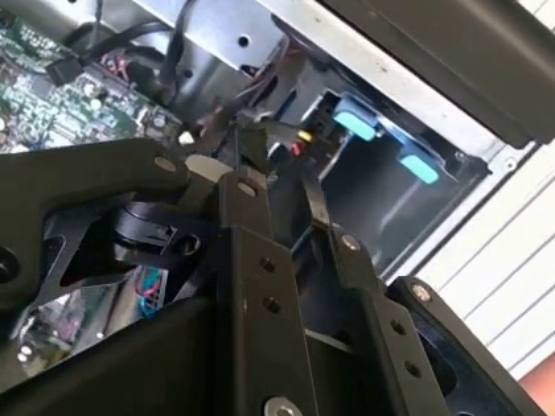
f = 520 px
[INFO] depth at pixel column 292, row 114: 208 mm
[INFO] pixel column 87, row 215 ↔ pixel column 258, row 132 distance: 68 mm
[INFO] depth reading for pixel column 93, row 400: 62 mm
